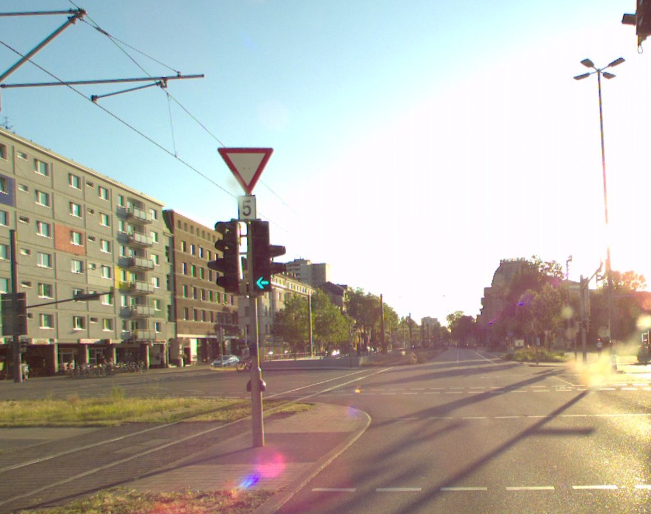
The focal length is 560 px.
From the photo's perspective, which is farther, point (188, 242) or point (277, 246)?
point (188, 242)

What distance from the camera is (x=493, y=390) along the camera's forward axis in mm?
17267

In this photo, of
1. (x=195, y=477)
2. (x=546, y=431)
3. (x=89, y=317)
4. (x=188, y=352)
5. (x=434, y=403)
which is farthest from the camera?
(x=188, y=352)

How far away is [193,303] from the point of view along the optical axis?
8619 cm

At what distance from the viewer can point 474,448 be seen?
7.62 metres

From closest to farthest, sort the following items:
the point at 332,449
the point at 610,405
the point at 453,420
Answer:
the point at 332,449 < the point at 453,420 < the point at 610,405

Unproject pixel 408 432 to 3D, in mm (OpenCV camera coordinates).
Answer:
(1468, 3020, 9562)

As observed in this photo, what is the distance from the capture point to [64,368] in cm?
6264

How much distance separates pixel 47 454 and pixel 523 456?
24.7 feet

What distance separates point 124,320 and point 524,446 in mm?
67456

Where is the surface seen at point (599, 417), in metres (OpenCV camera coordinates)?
(5.41, 3.09, 10.05)

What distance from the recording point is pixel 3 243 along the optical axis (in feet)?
182

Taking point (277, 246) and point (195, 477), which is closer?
point (195, 477)

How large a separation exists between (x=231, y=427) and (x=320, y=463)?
4.77 metres

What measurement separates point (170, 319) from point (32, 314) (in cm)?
2405

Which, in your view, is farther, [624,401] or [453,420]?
[624,401]

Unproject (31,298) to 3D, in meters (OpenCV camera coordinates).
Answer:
(-25.02, 4.16, 57.58)

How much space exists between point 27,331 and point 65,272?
7601mm

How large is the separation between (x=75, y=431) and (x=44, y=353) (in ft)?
199

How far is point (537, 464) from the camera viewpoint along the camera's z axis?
20.8ft

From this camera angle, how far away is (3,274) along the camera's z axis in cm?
5506

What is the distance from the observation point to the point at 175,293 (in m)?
81.8

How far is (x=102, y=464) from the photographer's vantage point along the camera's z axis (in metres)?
8.68
